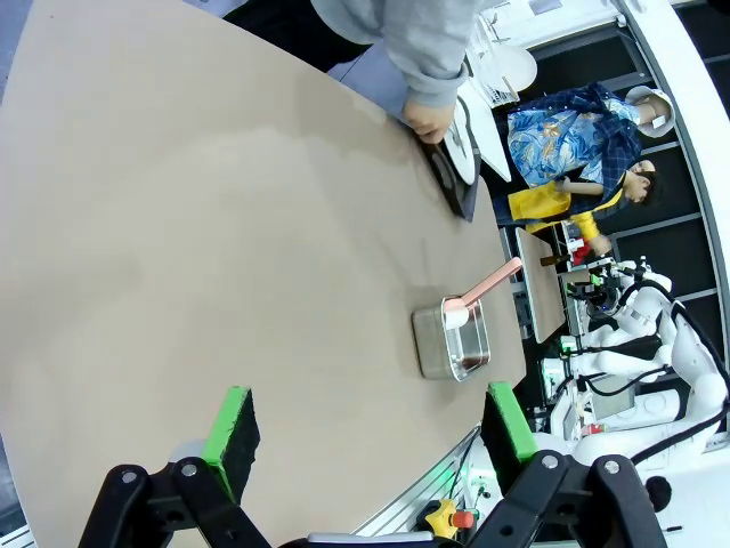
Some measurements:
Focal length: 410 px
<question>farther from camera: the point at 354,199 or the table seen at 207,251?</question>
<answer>The point at 354,199 is further.</answer>
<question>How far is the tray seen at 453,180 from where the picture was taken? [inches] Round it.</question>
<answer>Depth: 33 inches.</answer>
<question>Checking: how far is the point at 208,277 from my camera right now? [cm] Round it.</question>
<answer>33 centimeters.</answer>
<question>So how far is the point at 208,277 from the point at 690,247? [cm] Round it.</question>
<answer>About 510 centimeters, straight-line.</answer>
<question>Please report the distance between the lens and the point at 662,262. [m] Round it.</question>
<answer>Roughly 3.86 meters.</answer>
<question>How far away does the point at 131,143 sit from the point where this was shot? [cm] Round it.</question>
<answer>Close to 29 centimeters.</answer>
